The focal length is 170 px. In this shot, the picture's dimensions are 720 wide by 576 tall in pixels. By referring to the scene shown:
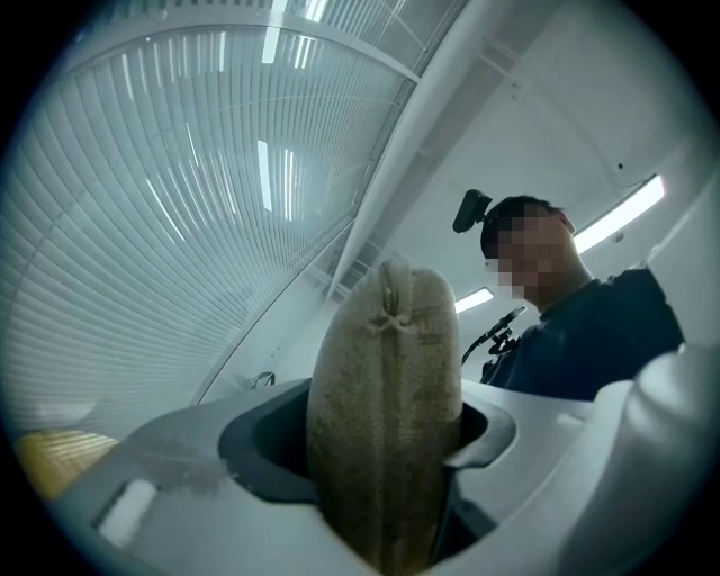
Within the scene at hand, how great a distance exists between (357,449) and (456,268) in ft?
9.132

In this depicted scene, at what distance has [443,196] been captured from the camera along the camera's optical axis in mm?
1779

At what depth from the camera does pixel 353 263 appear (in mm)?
3200

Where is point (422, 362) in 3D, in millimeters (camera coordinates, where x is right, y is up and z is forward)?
(25, -31, 69)

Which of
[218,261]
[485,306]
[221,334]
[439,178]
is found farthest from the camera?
[485,306]

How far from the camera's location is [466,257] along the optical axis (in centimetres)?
219.9

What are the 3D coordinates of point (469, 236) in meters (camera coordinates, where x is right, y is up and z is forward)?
(1.389, 0.733, 1.975)

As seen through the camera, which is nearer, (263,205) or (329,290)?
(263,205)

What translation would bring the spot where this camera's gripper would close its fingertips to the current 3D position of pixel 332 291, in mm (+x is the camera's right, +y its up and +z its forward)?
(-596, 59, 2993)

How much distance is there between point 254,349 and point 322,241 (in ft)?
2.920

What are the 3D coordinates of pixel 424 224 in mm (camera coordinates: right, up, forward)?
(830, 934, 2171)

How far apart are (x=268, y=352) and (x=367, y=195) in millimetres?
1624

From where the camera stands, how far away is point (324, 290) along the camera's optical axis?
2370 mm

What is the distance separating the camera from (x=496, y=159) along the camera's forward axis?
1.190m

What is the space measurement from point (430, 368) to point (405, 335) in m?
0.018

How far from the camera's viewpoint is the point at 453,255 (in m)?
2.293

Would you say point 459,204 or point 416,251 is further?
point 416,251

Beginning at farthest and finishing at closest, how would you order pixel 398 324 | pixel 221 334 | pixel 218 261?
pixel 221 334
pixel 218 261
pixel 398 324

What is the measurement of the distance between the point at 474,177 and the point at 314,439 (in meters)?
2.277

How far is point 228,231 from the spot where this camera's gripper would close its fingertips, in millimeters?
503

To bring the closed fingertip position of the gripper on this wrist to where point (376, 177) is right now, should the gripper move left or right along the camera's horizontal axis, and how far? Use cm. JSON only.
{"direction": "right", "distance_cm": 7.8}

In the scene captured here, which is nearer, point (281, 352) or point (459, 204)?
point (459, 204)

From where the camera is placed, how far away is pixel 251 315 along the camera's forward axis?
75.7cm

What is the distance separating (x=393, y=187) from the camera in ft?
6.069

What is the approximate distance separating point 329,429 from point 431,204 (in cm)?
236.6

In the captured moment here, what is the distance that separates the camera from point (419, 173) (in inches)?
68.09

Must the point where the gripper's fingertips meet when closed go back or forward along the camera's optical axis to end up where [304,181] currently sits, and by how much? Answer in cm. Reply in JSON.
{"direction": "forward", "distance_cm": 42.5}
